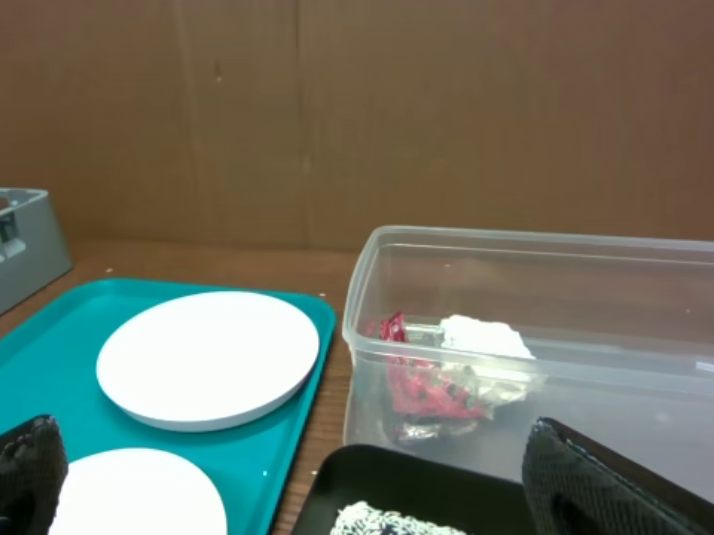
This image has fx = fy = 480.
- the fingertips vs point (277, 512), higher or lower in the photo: higher
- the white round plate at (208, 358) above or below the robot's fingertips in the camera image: above
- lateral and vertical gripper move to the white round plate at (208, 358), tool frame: 7.4 centimeters to the left, then 17.6 centimeters down
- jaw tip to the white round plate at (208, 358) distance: 33.5 centimeters
